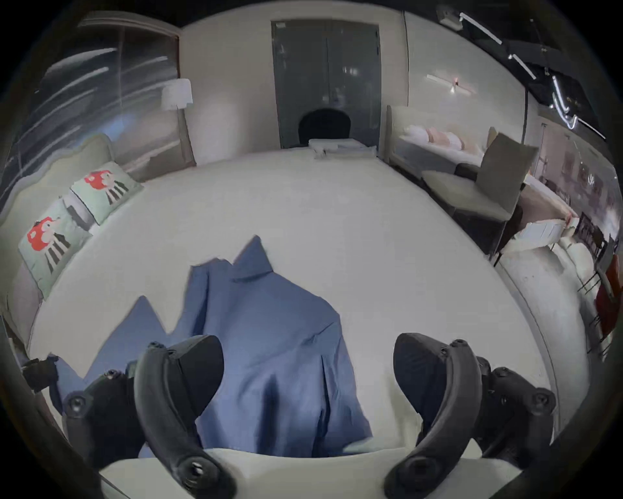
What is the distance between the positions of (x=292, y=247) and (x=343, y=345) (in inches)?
6.93

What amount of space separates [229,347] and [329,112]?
6.219 ft

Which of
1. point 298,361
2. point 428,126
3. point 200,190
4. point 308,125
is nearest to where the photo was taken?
point 298,361

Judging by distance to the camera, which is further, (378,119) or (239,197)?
(378,119)

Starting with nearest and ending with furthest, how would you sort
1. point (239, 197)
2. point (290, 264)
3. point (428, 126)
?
point (290, 264) → point (239, 197) → point (428, 126)

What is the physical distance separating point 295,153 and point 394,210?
2.250 feet

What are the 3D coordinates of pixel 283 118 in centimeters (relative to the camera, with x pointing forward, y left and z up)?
(210.4, 38.3, 181.2)

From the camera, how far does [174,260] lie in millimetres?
285

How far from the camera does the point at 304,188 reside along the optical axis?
0.490 meters

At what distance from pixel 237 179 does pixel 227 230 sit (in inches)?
13.45

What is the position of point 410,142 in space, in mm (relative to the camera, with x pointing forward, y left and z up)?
(1823, -1225, 1335)

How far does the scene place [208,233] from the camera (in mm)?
345

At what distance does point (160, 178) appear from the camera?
0.905 meters

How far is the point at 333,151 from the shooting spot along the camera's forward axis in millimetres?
748

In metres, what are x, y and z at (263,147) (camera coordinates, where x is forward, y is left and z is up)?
(2.348, 0.698, 1.487)

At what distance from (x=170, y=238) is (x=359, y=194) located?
18.65 inches

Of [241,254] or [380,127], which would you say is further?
[380,127]

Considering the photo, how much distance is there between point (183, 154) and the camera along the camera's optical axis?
1.902m

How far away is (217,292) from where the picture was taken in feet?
0.742

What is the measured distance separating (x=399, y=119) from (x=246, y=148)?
220.9 centimetres

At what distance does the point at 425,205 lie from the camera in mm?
418

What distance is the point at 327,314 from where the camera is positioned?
20.1cm

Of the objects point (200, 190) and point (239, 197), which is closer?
point (239, 197)
